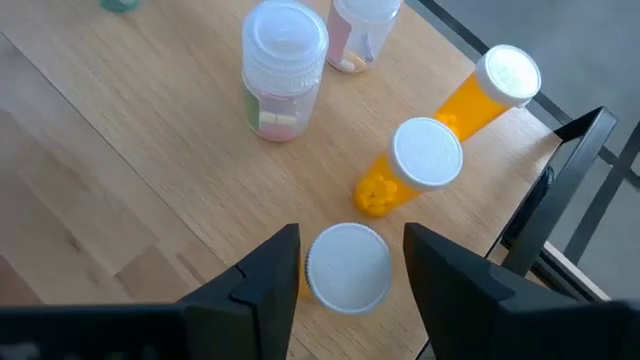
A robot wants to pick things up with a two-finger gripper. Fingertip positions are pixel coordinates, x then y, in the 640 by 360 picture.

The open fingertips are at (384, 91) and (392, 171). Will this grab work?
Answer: No

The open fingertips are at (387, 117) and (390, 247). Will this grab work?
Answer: Yes

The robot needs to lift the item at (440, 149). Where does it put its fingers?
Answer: [[358, 136], [431, 223]]

